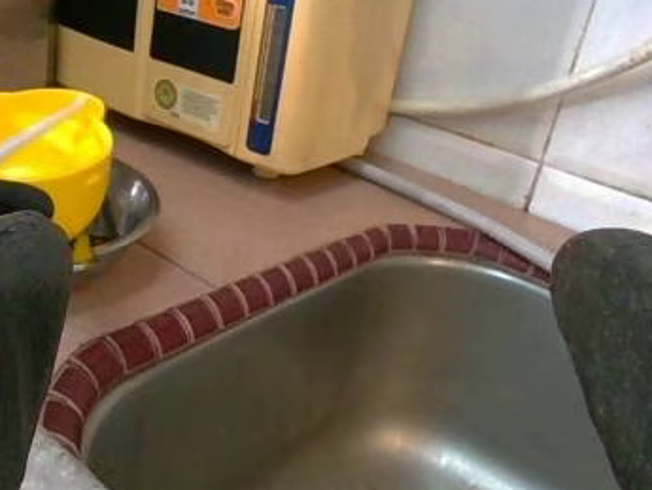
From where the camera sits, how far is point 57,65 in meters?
0.522

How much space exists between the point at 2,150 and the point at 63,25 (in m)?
0.229

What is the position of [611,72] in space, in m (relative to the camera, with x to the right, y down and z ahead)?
(0.169, -0.104, 0.469)

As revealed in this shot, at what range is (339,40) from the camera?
1.426 feet

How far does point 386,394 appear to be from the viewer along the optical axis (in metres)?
0.479

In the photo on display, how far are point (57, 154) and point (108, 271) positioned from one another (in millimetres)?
61

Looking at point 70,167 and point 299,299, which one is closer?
point 70,167

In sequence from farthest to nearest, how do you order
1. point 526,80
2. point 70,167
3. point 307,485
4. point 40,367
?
point 526,80
point 307,485
point 70,167
point 40,367

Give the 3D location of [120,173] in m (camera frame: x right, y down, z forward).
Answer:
(-0.108, -0.038, 0.385)

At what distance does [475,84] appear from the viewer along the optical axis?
53.4 cm

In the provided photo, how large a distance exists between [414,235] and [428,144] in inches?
4.71

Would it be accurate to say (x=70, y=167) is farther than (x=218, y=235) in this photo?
No

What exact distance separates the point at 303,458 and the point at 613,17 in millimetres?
326

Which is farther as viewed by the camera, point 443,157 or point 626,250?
point 443,157

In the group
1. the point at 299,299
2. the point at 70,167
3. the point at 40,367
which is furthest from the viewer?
the point at 299,299

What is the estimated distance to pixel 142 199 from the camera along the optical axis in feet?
1.206

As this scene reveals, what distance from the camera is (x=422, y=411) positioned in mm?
487

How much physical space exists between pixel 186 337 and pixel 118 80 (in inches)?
9.33

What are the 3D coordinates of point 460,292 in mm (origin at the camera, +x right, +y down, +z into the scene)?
(78, 27, 464)

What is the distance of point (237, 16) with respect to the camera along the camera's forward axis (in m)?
0.427

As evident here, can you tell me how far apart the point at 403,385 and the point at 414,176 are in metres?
0.153

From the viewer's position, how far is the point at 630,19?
0.475 meters

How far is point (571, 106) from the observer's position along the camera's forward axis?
0.505 meters
